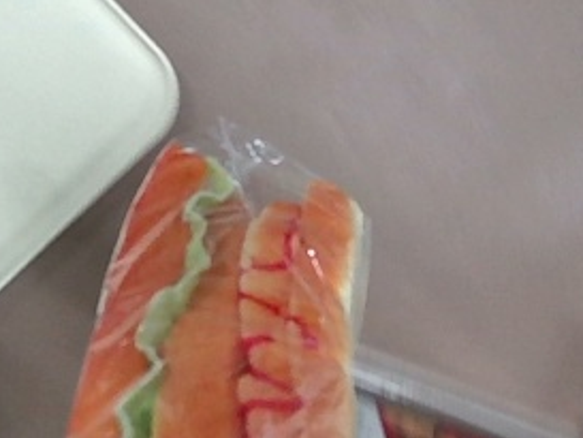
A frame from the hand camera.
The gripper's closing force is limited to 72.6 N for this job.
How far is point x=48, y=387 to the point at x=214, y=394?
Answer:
That's roughly 40.7cm.
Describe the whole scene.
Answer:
A clear plastic bag holding what look like toy or imitation breads lies on a plain grey-brown surface. A pale, rounded-corner object is at the upper left, and part of a colourful item behind a clear edge shows at the lower right.
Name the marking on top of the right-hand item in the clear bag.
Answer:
A red squiggly line
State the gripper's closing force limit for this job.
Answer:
72.6 N
